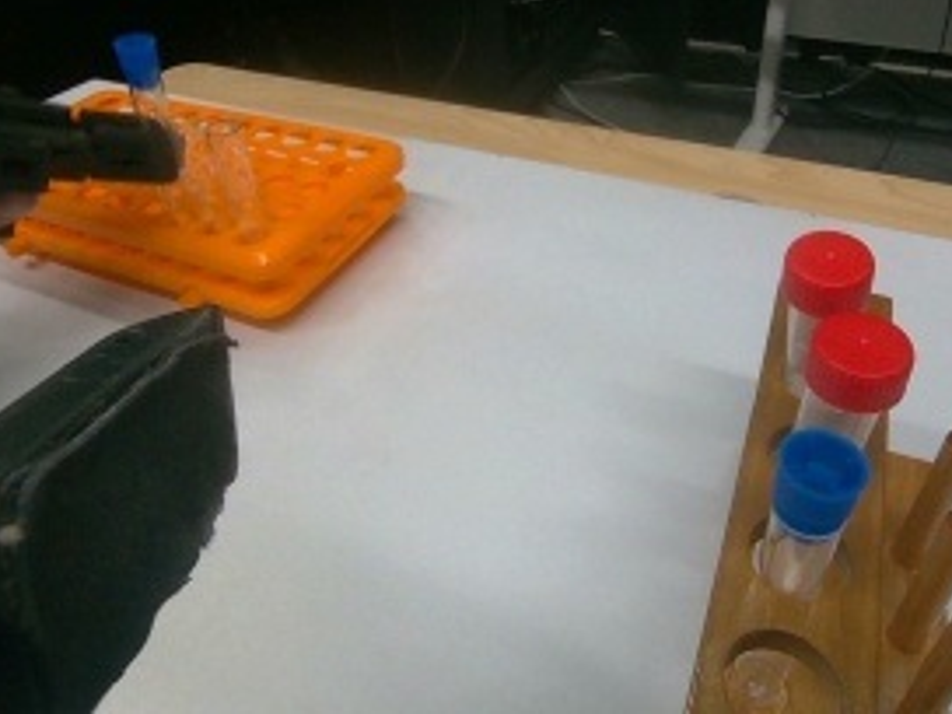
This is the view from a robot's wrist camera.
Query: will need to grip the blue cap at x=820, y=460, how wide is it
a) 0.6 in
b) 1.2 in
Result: a)
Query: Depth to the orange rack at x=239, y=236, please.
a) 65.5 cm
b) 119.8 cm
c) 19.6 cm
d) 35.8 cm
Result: d)
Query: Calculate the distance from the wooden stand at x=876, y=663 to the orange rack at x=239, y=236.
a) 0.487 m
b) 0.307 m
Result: b)
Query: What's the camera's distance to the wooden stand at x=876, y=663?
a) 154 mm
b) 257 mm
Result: a)
